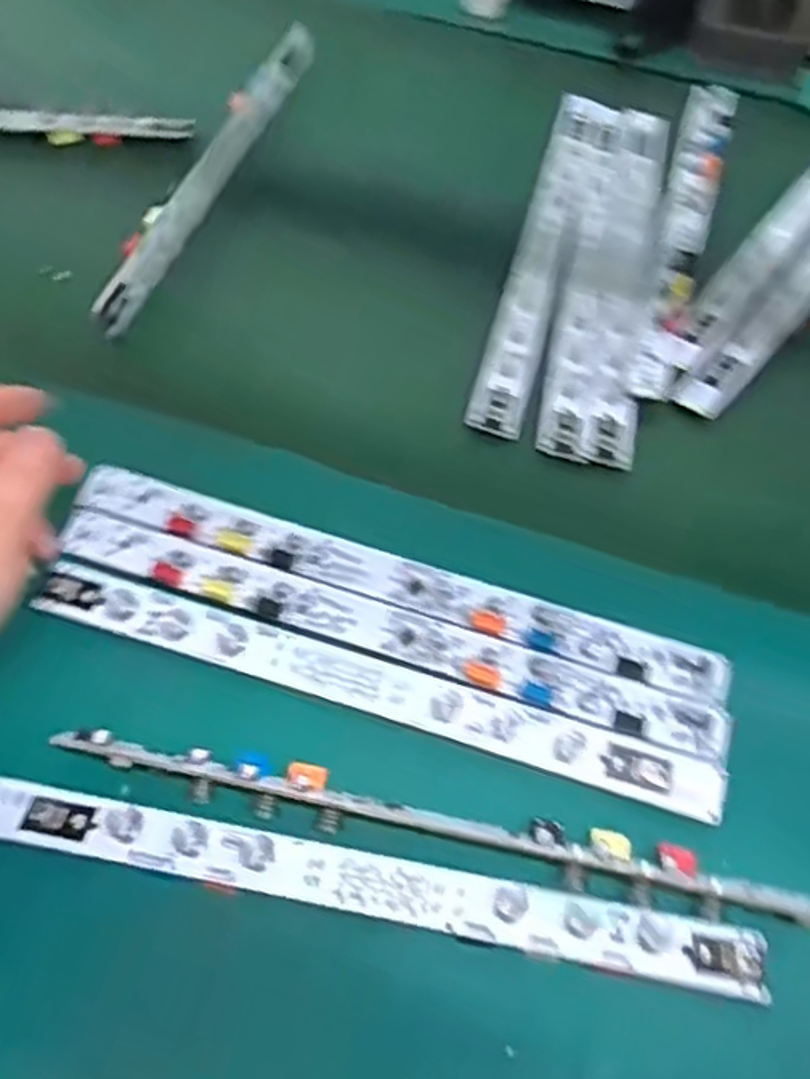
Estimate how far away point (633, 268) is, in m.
0.527
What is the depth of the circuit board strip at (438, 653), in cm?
38.8
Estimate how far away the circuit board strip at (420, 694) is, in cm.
37.8
